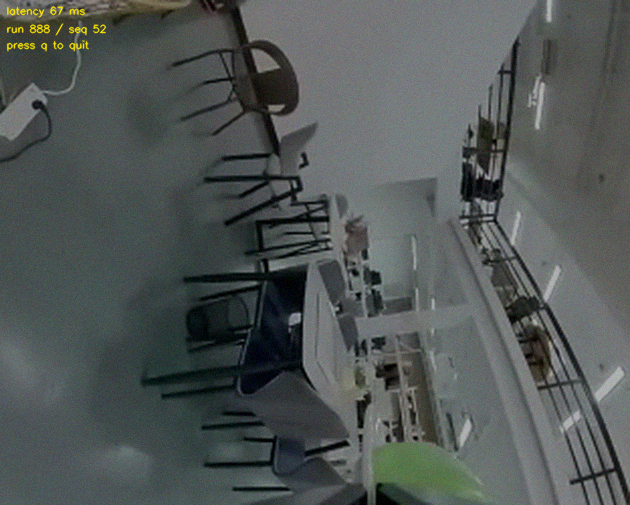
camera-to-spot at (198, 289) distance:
1.76 metres
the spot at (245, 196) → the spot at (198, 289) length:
1.16 metres
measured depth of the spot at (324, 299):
1.53 metres
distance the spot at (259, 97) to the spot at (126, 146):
1.13 metres
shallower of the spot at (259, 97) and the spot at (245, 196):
The spot at (259, 97)
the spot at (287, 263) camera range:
3.58 metres
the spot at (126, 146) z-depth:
1.40 metres
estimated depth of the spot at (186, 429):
1.29 metres
